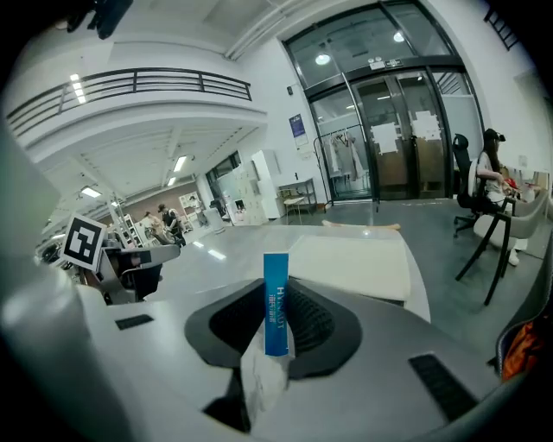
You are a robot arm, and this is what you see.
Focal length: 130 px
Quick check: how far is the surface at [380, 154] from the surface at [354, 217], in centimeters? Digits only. 129.9
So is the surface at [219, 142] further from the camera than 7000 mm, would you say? no
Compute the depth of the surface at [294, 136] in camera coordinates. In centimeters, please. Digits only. 246.6
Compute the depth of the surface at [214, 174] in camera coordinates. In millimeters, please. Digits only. 4969
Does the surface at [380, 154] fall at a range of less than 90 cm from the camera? no
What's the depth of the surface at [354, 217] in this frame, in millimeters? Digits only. 2002
